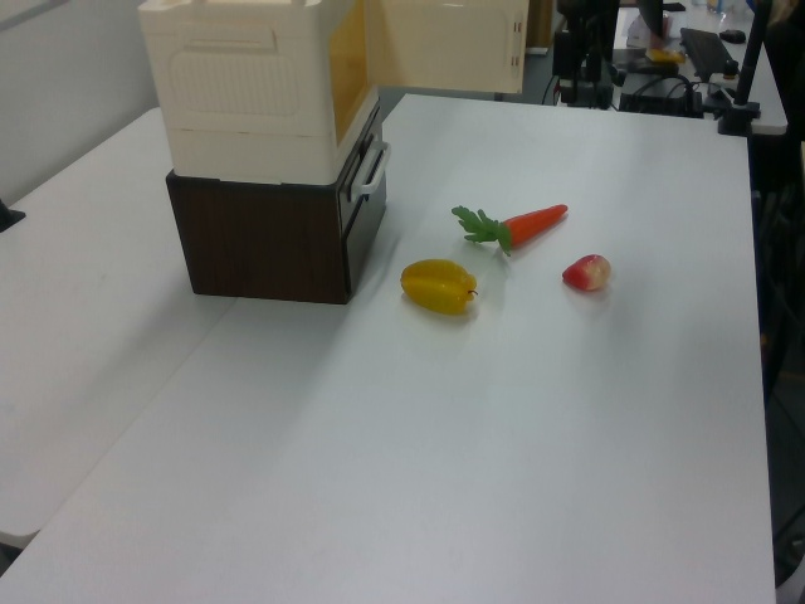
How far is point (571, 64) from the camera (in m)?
1.045
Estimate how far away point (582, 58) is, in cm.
106.3
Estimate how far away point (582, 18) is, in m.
1.036
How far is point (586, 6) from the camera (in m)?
1.027
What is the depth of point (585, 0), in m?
1.023
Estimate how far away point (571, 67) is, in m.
1.047
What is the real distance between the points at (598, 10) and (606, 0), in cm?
1.9
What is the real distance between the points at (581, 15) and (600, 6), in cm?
2.7
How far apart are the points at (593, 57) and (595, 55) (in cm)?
0.4
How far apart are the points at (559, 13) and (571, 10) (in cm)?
2.4
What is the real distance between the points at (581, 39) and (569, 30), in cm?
2.4
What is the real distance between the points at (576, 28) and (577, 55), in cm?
3.7
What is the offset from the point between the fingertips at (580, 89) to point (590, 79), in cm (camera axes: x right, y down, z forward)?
2.2, -2.3, 2.9
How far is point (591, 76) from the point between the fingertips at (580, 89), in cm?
4.4
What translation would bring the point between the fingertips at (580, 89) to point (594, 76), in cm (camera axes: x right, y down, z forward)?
2.6, -2.7, 2.3
